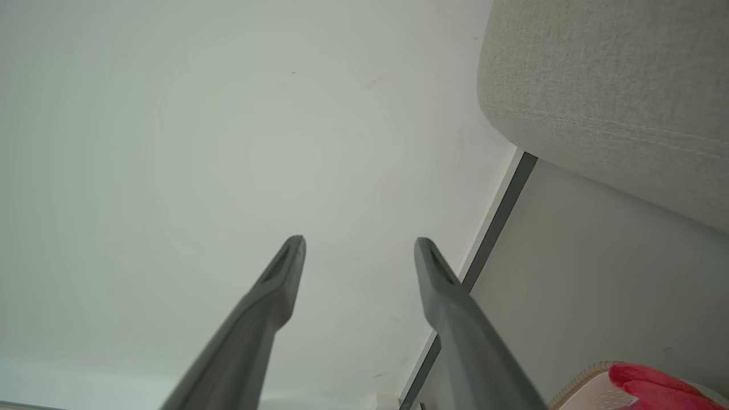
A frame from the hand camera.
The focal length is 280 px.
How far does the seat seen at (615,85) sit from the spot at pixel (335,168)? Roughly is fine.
It's about 0.53 meters.
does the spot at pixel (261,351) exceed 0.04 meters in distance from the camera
Yes.
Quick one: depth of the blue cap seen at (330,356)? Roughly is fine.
I don't see a blue cap.
